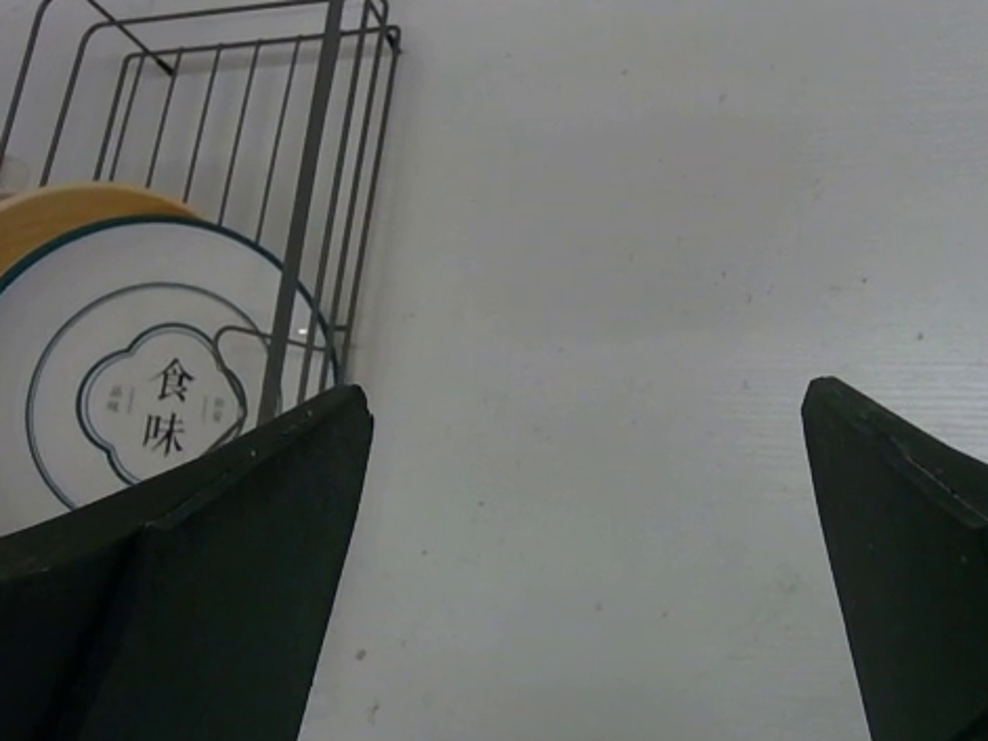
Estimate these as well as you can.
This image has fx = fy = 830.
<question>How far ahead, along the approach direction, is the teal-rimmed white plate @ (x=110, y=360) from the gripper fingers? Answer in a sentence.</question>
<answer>Ignoring sideways offset, the teal-rimmed white plate @ (x=110, y=360) is ahead of the fingertips along the tool axis by 5.2 inches.</answer>
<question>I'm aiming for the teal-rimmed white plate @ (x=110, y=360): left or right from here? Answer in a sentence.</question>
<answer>To center on the teal-rimmed white plate @ (x=110, y=360), the arm must translate left.</answer>
